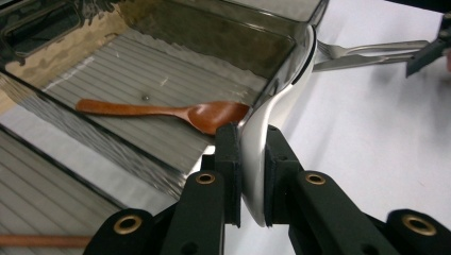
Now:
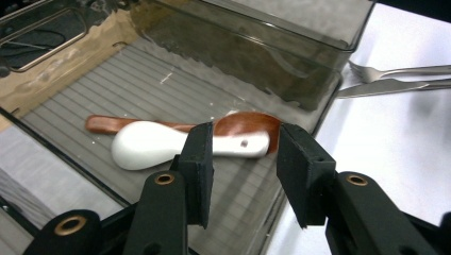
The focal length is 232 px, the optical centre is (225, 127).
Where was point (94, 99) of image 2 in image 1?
[89, 81]
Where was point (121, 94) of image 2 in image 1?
[114, 75]
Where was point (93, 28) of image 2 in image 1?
[86, 20]
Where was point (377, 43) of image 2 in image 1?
[345, 25]
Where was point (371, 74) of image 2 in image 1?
[338, 51]
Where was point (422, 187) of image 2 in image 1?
[378, 140]
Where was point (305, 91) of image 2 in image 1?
[274, 64]
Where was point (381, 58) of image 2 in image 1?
[348, 38]
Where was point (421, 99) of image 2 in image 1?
[382, 70]
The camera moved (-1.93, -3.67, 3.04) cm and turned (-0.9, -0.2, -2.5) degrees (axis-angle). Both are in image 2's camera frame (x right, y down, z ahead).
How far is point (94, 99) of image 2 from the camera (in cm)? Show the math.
Match in image 1: (89, 81)
Lens distortion: small
With the camera's turn undone = (89, 81) rotated by (0.9, 0.2, 2.5) degrees = (92, 71)
Shift in y = 71 - 99 = -28 px
Pixels from centre = 71 - 127 = -56 px
Depth = (focal length × move down - pixels from centre × move ahead) / shift = (232 × (-3.67) - (-56) × 3.04) / (-28) = (-851.44 - (-170.24)) / (-28) = -681.2 / (-28) = 24.3 cm
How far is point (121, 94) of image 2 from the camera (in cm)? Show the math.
Match in image 1: (114, 75)
Lens distortion: small
With the camera's turn undone = (114, 75) rotated by (0.9, 0.2, 2.5) degrees = (117, 66)
Shift in y = 66 - 94 = -28 px
Pixels from centre = 66 - 127 = -61 px
Depth = (focal length × move down - pixels from centre × move ahead) / shift = (232 × (-3.67) - (-61) × 3.04) / (-28) = (-851.44 - (-185.44)) / (-28) = -666 / (-28) = 23.8 cm
